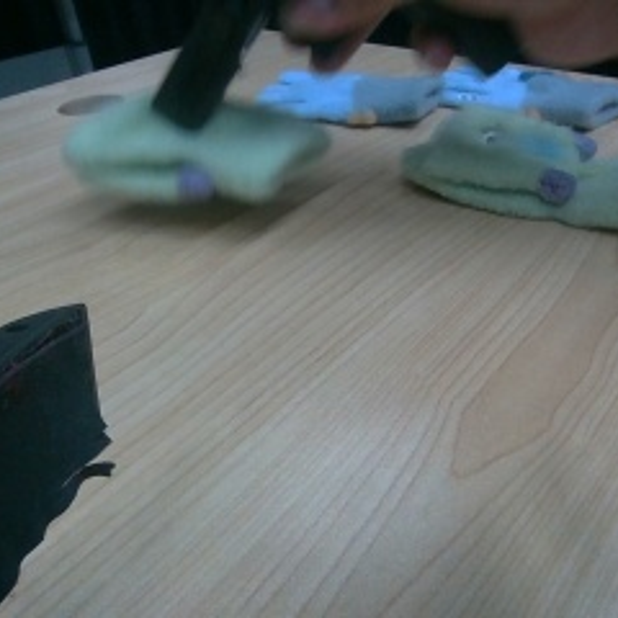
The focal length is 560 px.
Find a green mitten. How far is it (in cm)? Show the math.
Position in the image: (137, 158)
Edge pixels: (68, 141), (309, 162)
Apparent size = √((309 - 68)² + (162 - 141)²) = 242 px
Real size ≈ 11.1 cm
Distance from the camera = focal length × real size / apparent size = 560 × 11.1 / 242 = 25.7 cm
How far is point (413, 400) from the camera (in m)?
0.172
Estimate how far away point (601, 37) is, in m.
0.209
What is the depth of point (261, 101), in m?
0.390
